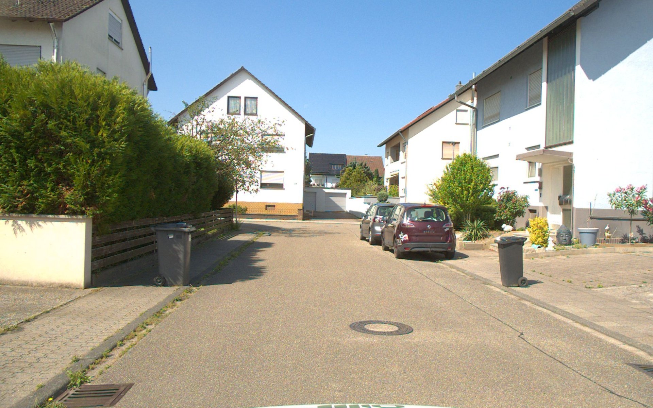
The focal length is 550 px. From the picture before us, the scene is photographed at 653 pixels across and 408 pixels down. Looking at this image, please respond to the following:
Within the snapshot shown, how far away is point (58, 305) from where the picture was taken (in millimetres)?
7675

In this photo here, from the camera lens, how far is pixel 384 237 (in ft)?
64.2

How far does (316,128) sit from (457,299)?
1388 inches

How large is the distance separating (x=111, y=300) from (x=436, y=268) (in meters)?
8.27

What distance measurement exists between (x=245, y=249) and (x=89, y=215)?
8721 mm

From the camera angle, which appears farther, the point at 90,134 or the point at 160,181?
the point at 160,181

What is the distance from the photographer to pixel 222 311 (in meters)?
7.69

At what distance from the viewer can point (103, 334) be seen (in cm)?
630

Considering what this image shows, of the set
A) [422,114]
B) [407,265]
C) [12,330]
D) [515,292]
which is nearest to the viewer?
[12,330]

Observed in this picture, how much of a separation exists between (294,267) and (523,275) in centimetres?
526

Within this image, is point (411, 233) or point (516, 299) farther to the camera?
point (411, 233)

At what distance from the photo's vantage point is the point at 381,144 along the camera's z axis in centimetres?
5636

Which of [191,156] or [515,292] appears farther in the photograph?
[191,156]

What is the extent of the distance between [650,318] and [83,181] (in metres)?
8.82

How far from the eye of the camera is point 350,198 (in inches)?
2438

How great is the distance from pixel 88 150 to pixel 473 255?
11785 millimetres

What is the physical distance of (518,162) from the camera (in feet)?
75.3

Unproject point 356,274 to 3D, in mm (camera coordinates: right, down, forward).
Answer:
(539, 1505, 11814)

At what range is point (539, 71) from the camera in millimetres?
21305

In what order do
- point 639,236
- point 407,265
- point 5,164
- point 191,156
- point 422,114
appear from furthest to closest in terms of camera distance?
point 422,114 → point 639,236 → point 191,156 → point 407,265 → point 5,164

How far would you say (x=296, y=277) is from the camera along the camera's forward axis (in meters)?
11.3

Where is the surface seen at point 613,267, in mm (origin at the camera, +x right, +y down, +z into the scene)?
(6621, 1491, 12933)

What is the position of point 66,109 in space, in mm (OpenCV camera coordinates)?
(-4211, -1382, 8720)
